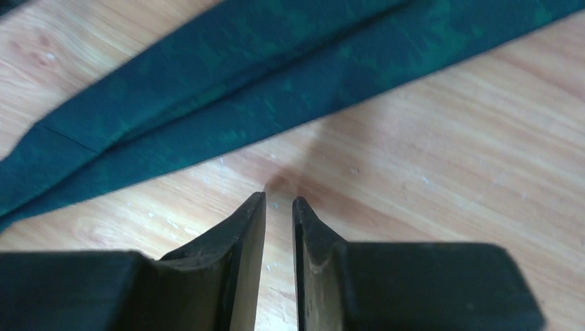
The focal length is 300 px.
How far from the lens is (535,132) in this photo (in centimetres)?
12.2

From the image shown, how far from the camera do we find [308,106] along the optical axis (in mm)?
130

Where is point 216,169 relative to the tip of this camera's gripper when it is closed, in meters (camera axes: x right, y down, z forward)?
(-0.032, -0.015, 0.006)

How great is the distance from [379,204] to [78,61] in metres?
0.169

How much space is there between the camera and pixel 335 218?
0.152 meters

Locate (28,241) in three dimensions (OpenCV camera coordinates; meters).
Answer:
(-0.178, 0.053, 0.200)

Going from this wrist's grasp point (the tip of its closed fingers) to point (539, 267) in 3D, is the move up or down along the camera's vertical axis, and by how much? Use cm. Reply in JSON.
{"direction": "down", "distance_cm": 3.2}

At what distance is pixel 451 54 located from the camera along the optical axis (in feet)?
0.363

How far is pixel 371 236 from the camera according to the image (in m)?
0.151

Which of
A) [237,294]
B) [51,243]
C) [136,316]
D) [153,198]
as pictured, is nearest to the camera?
[136,316]

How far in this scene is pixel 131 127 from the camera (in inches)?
5.56

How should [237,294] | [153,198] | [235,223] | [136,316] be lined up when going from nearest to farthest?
1. [136,316]
2. [237,294]
3. [235,223]
4. [153,198]

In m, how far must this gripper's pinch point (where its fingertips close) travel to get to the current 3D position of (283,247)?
0.031

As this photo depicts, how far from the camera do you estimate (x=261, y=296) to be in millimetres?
177

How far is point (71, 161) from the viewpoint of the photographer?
0.511 ft

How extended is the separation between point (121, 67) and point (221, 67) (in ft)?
0.168

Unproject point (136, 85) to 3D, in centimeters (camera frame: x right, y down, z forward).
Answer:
(-7.0, -3.6, 13.5)

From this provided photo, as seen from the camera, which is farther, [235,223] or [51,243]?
[51,243]

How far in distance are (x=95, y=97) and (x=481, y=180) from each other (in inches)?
7.31

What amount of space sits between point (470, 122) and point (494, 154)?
0.018 metres

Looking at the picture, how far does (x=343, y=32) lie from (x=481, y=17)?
4.9cm

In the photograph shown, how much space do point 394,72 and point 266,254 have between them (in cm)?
11.5

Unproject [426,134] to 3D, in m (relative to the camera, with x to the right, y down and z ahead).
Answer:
(0.061, -0.013, 0.131)

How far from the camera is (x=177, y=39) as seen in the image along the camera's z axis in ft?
0.414

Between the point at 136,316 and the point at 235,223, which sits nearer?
the point at 136,316

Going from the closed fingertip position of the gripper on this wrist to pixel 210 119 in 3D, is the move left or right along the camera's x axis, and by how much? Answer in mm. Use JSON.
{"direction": "left", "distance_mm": 32}
